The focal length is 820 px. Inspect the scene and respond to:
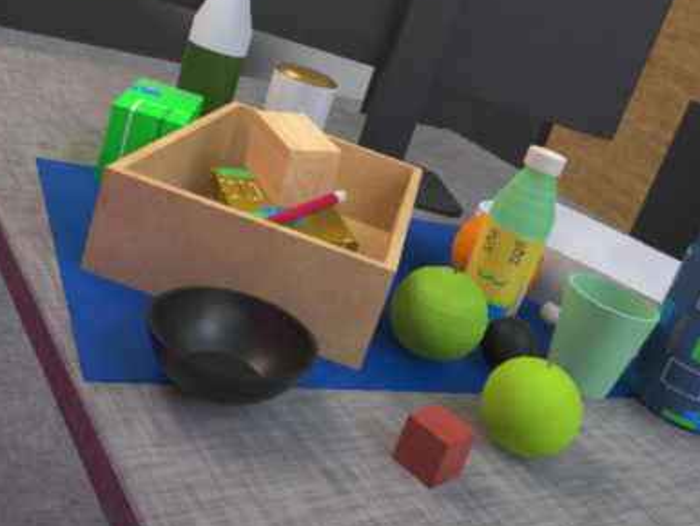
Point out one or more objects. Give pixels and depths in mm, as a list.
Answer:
- ball (506,341): 599 mm
- bottle (222,29): 806 mm
- bowl (229,345): 516 mm

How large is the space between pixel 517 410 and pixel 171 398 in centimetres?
20.3

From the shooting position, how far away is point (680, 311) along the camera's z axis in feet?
2.03

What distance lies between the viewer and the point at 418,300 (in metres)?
0.57

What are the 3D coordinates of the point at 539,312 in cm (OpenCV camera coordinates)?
(17.3, 4.5, 74.5)

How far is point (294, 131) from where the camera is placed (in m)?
0.68

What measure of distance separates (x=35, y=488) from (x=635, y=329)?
1314 mm

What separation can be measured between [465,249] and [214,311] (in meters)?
0.28

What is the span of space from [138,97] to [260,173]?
134 millimetres

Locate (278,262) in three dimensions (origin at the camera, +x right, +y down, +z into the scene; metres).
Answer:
(-0.047, -0.001, 0.538)

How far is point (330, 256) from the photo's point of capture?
0.53 m

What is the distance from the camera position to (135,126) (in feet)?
2.27

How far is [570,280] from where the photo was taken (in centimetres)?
62.9

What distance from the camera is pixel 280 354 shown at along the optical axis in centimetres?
50.9

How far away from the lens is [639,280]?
907 millimetres
